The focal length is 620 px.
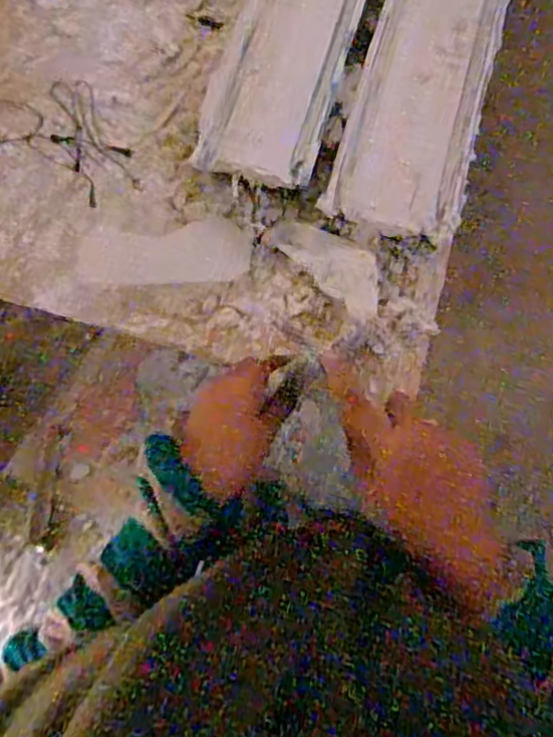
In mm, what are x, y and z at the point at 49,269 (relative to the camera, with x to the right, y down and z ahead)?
(-204, -95, 578)

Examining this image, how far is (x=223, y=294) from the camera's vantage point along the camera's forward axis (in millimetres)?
565

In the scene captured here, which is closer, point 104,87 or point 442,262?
point 442,262

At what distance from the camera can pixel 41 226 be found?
0.589 meters

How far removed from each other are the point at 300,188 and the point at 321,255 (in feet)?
0.210

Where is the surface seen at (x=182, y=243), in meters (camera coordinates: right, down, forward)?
(-0.085, -0.118, 0.567)

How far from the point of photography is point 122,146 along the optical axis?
0.606m

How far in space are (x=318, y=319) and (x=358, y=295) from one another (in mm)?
42

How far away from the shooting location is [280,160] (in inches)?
21.36

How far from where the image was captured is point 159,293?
567 millimetres

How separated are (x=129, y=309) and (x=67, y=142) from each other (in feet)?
0.636

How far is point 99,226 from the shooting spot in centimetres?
57.5

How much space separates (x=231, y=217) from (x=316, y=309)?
4.55 inches

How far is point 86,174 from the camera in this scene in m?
0.601

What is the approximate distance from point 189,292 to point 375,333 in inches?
6.77

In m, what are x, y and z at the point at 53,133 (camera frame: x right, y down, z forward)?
(-0.223, -0.240, 0.616)

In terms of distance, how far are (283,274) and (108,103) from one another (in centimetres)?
26.1

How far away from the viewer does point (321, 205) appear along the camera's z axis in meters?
0.549

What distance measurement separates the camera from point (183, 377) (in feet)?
1.859
